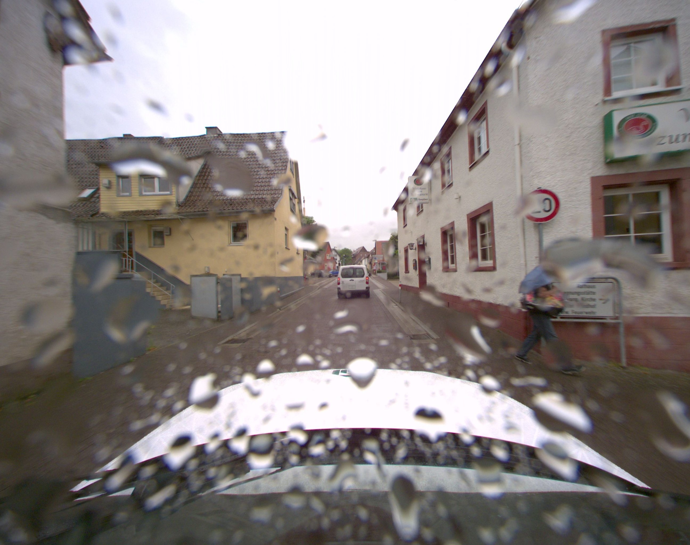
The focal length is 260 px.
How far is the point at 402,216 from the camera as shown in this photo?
55.4 ft

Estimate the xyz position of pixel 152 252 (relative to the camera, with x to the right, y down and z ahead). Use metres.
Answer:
(-9.64, -0.91, 12.61)

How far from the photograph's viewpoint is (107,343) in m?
4.16

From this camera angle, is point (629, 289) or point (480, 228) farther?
point (480, 228)

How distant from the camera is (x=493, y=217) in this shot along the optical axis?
5887 mm

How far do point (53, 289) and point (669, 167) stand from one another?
9.50 metres

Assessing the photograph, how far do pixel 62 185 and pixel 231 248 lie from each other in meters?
9.15

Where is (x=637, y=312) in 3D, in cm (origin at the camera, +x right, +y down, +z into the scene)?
(481, 68, 432)

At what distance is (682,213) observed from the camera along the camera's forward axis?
13.8ft

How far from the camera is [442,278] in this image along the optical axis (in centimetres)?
953

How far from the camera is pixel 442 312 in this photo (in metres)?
8.17

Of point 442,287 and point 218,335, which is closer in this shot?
point 218,335

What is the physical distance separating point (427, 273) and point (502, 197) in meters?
6.11

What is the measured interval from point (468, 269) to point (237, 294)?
806cm

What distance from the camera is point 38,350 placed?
3321 millimetres

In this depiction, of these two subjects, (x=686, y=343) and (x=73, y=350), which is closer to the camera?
(x=73, y=350)

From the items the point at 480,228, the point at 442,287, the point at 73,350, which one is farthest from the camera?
the point at 442,287

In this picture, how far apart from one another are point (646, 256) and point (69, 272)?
911cm

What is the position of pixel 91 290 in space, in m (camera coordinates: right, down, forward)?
(-3.96, 0.30, 3.97)

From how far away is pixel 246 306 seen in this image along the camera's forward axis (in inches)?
396

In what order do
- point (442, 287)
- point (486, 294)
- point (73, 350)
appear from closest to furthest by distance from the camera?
point (73, 350)
point (486, 294)
point (442, 287)

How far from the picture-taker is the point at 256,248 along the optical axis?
12675mm

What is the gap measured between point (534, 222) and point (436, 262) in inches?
222
